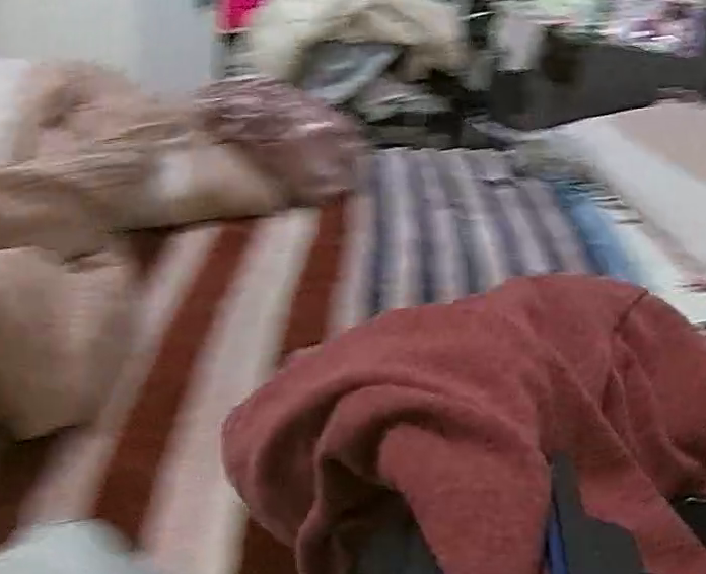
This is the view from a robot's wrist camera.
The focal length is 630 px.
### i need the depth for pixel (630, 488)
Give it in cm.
Close to 12.8 centimetres.

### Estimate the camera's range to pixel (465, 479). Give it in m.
0.100 metres or so.

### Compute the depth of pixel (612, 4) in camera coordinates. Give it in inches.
Somewhere near 69.3 inches.

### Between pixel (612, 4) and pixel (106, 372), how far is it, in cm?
Close to 186.6 centimetres.

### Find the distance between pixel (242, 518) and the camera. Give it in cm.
Estimated at 53.8 centimetres.

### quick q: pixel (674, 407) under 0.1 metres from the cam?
nope

